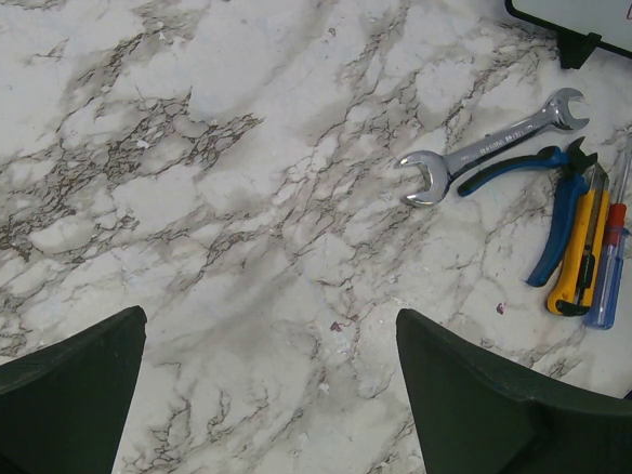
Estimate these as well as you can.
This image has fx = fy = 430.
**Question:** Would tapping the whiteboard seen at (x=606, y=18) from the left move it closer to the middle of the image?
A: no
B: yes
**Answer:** A: no

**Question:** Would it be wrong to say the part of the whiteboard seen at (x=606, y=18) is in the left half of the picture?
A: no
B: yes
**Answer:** B: yes

